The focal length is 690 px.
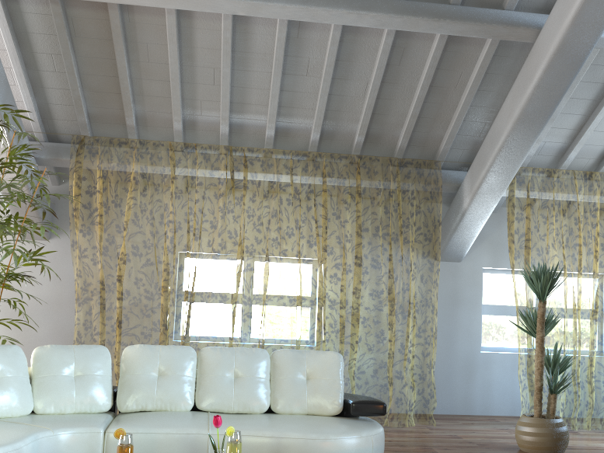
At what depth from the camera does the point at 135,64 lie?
585cm

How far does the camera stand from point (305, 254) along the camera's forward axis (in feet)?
40.6

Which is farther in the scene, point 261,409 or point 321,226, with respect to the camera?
point 321,226

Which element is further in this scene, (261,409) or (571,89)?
(571,89)

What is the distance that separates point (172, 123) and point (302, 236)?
6.17 m

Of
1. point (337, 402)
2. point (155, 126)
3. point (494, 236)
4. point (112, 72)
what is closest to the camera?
point (337, 402)

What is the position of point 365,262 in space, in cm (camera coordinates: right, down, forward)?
(114, 64, 1231)

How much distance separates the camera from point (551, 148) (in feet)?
22.3

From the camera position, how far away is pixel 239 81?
6.02 meters

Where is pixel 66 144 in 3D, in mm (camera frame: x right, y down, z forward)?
(-2224, -777, 6592)

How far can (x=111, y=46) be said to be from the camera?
5.68 m

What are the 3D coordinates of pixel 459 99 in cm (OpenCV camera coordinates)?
(142, -115, 620)

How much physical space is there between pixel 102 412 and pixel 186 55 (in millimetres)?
2976

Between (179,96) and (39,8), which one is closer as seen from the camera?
(39,8)

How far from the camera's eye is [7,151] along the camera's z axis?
5.90 m

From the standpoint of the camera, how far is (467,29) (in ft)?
17.0

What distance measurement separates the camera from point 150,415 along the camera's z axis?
4132 millimetres

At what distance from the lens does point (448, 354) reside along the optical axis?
291 inches

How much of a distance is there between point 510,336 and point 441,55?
3.48 m

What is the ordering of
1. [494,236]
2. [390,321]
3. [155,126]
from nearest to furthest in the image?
[155,126]
[494,236]
[390,321]

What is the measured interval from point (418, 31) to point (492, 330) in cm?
380

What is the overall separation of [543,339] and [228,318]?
24.2ft

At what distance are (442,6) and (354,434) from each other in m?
3.21
